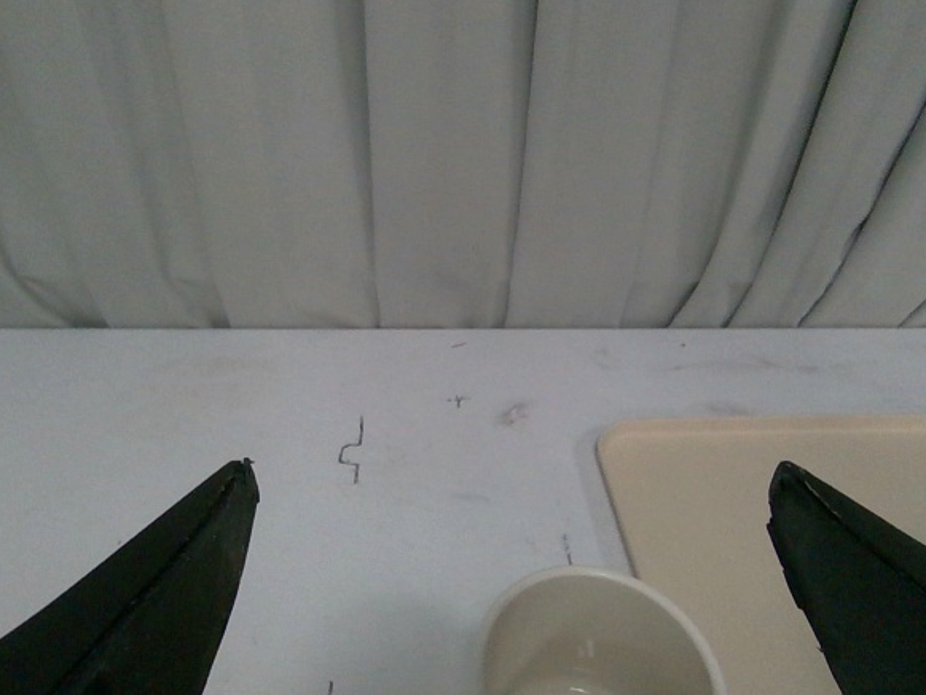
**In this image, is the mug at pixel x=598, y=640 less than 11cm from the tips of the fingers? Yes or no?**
No

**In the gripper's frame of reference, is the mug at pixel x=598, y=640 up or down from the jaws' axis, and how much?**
21.1cm down

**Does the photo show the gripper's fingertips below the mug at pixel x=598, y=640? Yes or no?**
No

